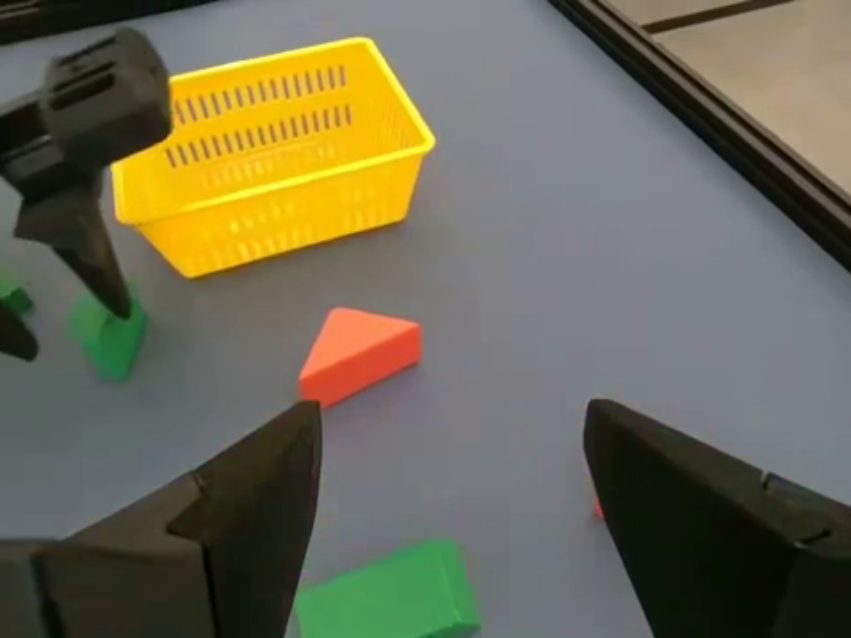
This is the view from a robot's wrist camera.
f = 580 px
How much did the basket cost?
Can't tell from the photo.
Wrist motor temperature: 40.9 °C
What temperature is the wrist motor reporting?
The wrist motor is reporting 40.9 °C.
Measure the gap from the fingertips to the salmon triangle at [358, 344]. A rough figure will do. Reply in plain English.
My estimate: 0.14m.
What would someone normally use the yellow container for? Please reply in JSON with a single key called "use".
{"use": "holding and carrying small items"}
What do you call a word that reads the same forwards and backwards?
A word that reads the same both ways is called a palindrome.
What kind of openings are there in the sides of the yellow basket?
Its sides have rows of narrow, slot-like openings.
